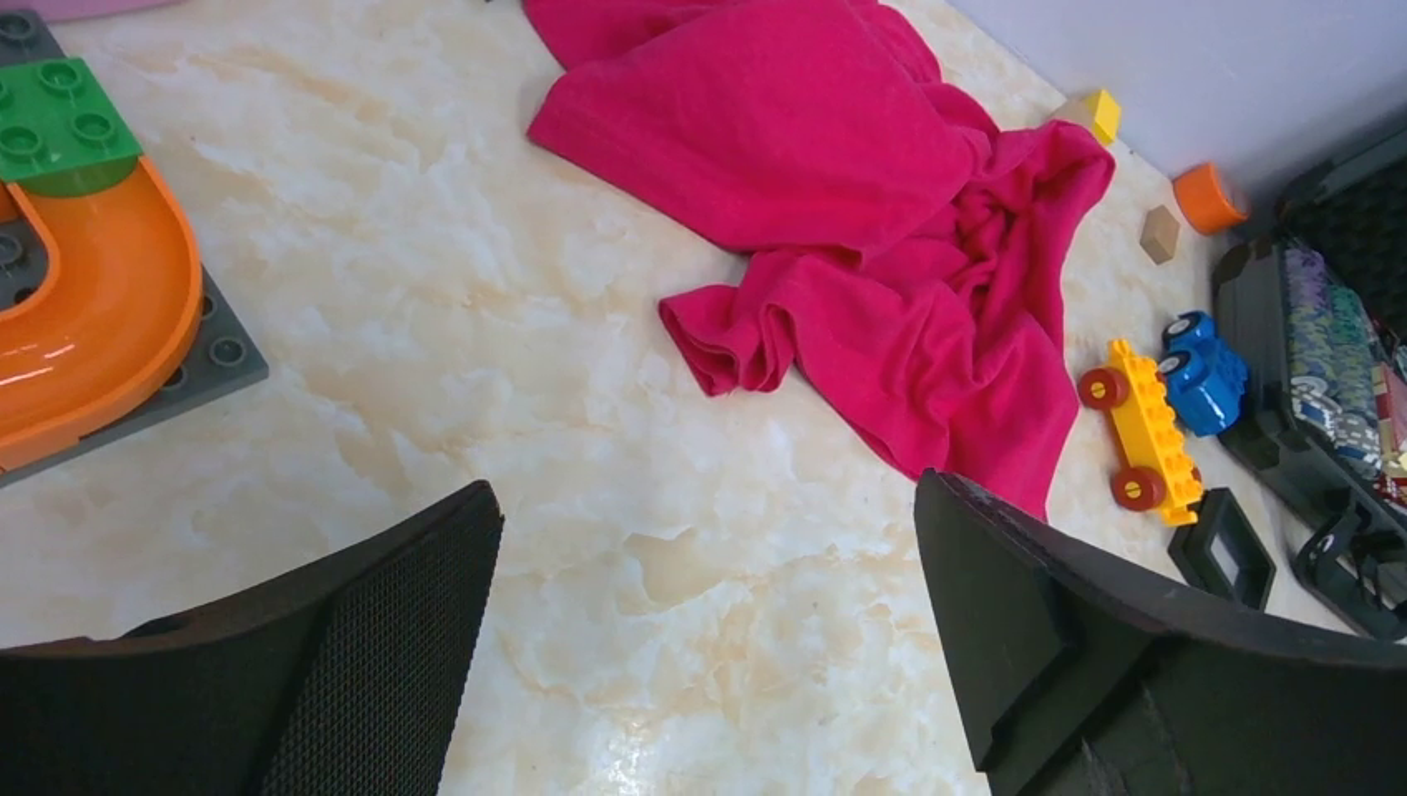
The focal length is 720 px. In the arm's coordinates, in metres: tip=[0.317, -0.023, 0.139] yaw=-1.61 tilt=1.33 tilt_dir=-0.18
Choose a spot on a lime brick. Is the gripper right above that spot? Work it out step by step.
Lime brick: at (70, 148)
Where the gripper would land: (532, 579)
Offset right in the picture ≈ -0.148 m
Offset up in the picture ≈ 0.096 m
Picture right, in the arm's axes = (cos(yaw), sin(yaw)) = (cos(-1.61), sin(-1.61)) = (-0.039, -0.999)
Picture up, in the arm's axes = (-sin(yaw), cos(yaw)) = (0.999, -0.039)
Move = offset right × picture right + offset up × picture up = -0.148 × (-0.039, -0.999) + 0.096 × (0.999, -0.039) = (0.102, 0.144) m
Goal = tip + move = (0.317, -0.023) + (0.102, 0.144) = (0.419, 0.121) m
Distance to move = √(0.102² + 0.144²) = 0.176 m
Lined up (within 0.02 m)? 0.176 ≥ 0.02, so no
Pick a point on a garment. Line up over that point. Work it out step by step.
Garment: at (769, 115)
Where the gripper would land: (532, 579)
Offset right in the picture ≈ 0.066 m
Offset up in the picture ≈ 0.199 m
Picture right, in the arm's axes = (cos(yaw), sin(yaw)) = (cos(-1.61), sin(-1.61)) = (-0.039, -0.999)
Picture up, in the arm's axes = (-sin(yaw), cos(yaw)) = (0.999, -0.039)
Move = offset right × picture right + offset up × picture up = 0.066 × (-0.039, -0.999) + 0.199 × (0.999, -0.039) = (0.196, -0.074) m
Goal = tip + move = (0.317, -0.023) + (0.196, -0.074) = (0.513, -0.097) m
Distance to move = √(0.196² + (-0.074)²) = 0.210 m
Lined up before the move (within 0.02 m)? 0.210 ≥ 0.02, so no
